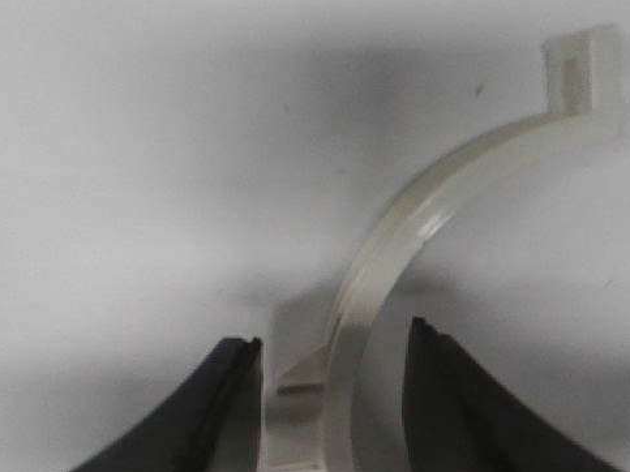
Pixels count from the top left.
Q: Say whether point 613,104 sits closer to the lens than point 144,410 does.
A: yes
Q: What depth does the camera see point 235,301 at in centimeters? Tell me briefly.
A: The depth of point 235,301 is 14.4 centimeters.
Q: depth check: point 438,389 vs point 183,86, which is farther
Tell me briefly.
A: Between point 438,389 and point 183,86, the greater distance from the camera belongs to point 183,86.
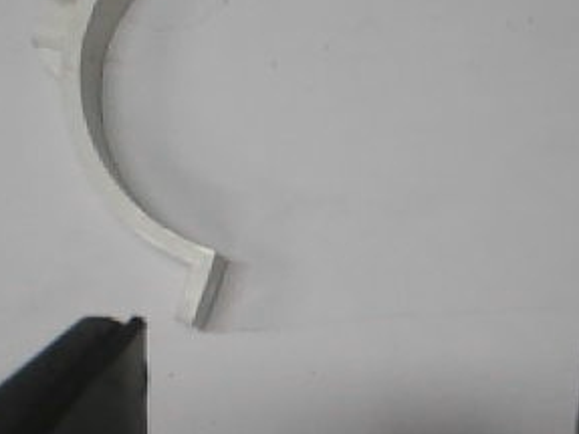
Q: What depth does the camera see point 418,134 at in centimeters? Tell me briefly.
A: The depth of point 418,134 is 29.3 centimeters.
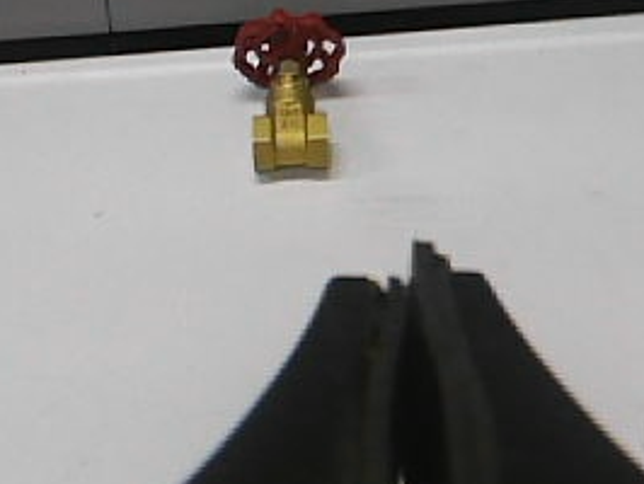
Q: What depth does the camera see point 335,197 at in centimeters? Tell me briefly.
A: The depth of point 335,197 is 51.5 centimeters.
